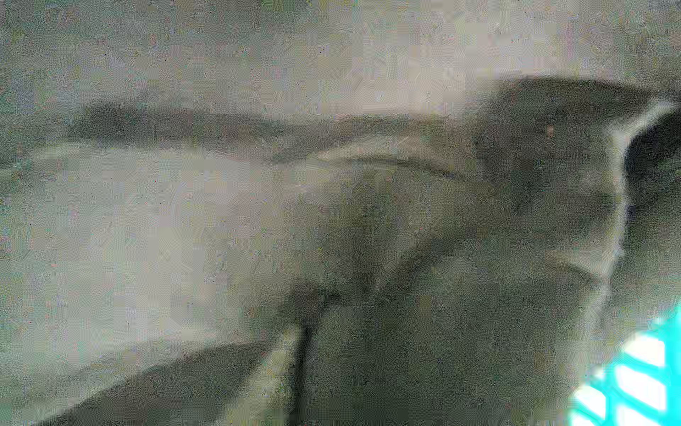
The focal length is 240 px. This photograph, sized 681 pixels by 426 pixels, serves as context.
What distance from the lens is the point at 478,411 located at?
0.055 m

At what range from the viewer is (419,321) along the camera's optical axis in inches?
2.79

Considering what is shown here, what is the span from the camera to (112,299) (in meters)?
0.088

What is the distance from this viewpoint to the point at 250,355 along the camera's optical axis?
3.50 inches

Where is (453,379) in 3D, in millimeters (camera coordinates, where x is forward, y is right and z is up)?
(59, 26, -41)

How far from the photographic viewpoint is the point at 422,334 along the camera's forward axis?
68mm

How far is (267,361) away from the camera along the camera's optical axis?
0.072 meters

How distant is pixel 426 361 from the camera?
7.2 cm

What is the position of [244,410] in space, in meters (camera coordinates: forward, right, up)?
(0.057, -0.025, -0.046)

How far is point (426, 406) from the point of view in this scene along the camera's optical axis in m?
0.061

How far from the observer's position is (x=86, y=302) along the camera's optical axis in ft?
0.283
